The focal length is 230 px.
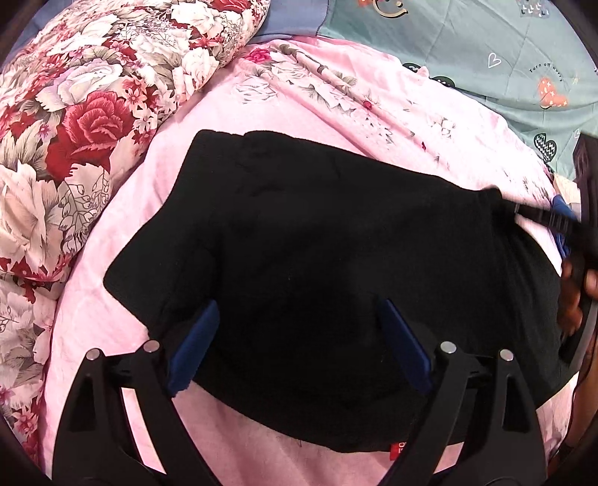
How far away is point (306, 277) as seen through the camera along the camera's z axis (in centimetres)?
12.2

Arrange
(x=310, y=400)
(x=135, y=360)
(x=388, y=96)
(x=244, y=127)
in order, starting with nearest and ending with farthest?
(x=135, y=360)
(x=310, y=400)
(x=244, y=127)
(x=388, y=96)

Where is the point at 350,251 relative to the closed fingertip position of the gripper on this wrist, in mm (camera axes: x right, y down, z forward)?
(30, -27, 2)

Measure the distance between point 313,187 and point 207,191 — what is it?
0.067 metres

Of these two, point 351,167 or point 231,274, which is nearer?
point 231,274

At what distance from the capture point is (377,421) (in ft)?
0.309

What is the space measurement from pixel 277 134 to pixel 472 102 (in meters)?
0.560

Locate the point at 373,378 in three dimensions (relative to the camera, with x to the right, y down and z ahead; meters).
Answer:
(0.041, 0.076, 0.104)

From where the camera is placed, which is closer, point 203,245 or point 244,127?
point 203,245

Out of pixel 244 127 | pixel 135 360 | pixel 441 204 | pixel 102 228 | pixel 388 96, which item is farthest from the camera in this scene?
pixel 388 96

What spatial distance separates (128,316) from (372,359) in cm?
14.8

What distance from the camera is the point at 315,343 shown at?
0.110 metres

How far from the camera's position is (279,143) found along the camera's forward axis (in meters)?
0.152

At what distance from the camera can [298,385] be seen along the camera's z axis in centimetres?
10.1

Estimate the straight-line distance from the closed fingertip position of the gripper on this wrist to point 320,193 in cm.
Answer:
6.7

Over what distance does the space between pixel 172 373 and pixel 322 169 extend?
14.7cm

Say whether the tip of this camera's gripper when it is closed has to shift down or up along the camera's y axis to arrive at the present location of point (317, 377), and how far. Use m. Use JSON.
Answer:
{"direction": "down", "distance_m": 0.037}

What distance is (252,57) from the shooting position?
0.286m

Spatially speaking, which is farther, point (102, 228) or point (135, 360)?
point (102, 228)

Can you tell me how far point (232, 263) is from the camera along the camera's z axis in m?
0.120

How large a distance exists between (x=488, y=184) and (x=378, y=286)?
0.298 metres

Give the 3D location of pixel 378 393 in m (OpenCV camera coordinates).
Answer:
(0.044, 0.087, 0.102)

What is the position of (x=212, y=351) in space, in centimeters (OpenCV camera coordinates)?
(-4.5, 5.9, 10.4)

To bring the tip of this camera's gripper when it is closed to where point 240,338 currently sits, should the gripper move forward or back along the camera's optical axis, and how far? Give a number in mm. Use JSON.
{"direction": "back", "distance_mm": 22}

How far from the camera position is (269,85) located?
0.812 feet

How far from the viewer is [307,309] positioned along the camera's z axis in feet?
0.382

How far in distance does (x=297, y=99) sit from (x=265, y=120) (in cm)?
6.1
